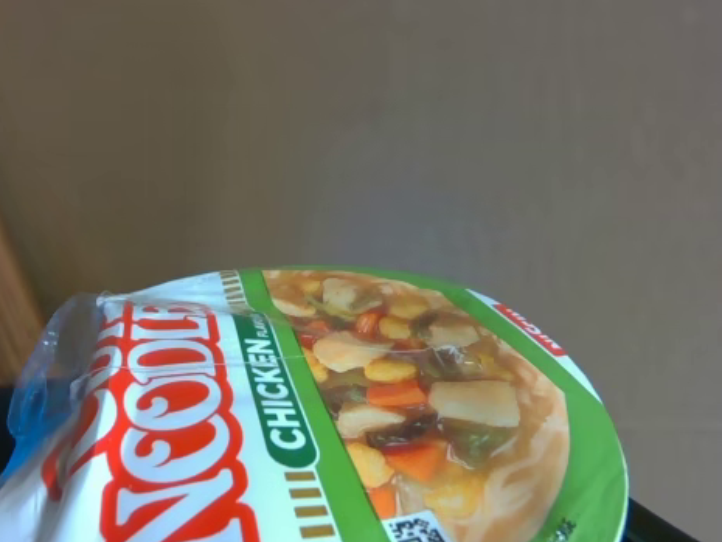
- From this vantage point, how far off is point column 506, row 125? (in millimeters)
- 166 mm
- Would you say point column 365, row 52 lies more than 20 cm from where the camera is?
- no
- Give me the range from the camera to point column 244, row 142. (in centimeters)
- 17.7 cm
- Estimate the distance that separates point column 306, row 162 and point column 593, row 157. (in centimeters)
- 9.4 cm
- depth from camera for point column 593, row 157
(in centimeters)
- 16.8 cm
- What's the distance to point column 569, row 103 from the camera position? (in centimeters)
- 16.2 cm
